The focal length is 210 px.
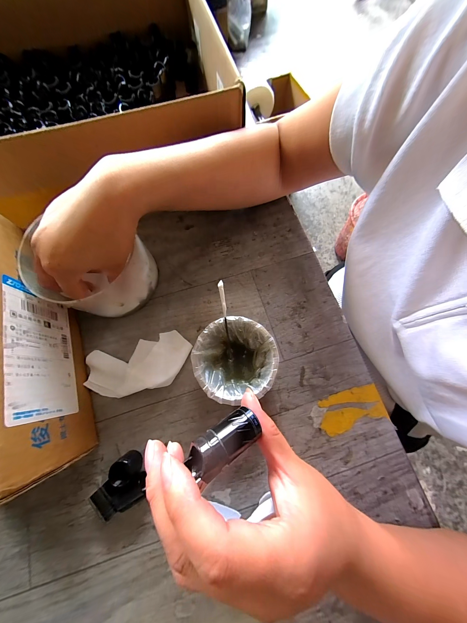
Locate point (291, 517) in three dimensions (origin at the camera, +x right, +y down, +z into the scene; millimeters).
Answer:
(30, 106, 108)

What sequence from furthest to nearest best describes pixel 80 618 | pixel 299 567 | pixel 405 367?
pixel 405 367 → pixel 80 618 → pixel 299 567

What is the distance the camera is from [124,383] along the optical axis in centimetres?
23.9

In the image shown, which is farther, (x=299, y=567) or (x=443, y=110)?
(x=443, y=110)

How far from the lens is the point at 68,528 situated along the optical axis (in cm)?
21.5

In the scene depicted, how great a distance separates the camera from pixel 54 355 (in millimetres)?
215

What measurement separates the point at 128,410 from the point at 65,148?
29.3cm

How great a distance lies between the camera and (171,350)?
257 mm

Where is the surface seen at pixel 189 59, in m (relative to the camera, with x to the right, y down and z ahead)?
(-0.067, -0.381, 0.319)

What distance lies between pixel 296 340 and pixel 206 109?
11.04 inches

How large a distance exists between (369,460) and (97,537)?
29.6 cm

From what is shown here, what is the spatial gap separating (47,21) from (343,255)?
3.770 ft

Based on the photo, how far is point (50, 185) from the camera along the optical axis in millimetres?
247

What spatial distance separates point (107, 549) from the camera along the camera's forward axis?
0.21 m

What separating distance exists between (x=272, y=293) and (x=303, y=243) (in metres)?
0.09

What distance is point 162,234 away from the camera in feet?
1.00

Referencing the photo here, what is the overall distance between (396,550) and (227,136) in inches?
14.62

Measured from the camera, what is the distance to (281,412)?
0.24m

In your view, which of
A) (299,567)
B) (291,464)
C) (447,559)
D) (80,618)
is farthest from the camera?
(80,618)

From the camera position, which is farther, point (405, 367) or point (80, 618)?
point (405, 367)

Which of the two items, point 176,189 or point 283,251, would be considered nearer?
point 176,189

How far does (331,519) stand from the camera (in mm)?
120

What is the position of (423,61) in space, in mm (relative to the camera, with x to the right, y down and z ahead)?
(131, -172, 145)
